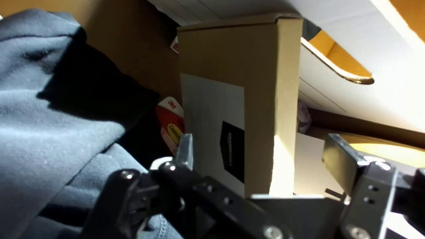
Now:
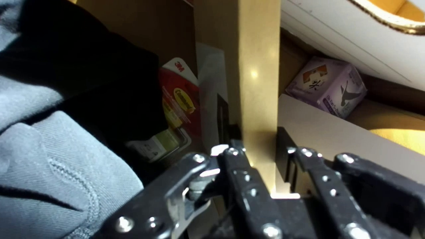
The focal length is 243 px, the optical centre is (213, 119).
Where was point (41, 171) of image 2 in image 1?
hidden
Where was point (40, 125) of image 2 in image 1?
[111, 154]
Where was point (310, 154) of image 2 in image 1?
moved
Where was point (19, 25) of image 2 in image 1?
[56, 68]
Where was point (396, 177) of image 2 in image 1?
on the gripper
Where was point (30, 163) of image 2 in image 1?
hidden
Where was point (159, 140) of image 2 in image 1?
hidden
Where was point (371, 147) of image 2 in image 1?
hidden
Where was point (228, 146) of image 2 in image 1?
moved
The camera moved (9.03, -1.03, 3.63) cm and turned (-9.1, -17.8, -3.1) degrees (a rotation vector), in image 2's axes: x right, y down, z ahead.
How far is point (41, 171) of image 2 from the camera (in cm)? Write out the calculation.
Same point in image 1: hidden, so can't triangulate
Estimated depth ≈ 14.0 cm
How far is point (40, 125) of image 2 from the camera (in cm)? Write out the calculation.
Same point in image 1: (111, 154)
Lens distortion: small
Without the rotation = (111, 154) rotated by (9.1, 17.8, 3.1) degrees = (192, 111)
Parallax in x = 192 - 40 = 152 px
Pixels from centre = 192 - 213 = -21 px
Depth = (focal length × move right - pixels from centre × move ahead) / parallax = (243 × 9.03 - (-21) × 3.63) / 152 = (2194.29 - (-76.23)) / 152 = 2270.52 / 152 = 14.9 cm
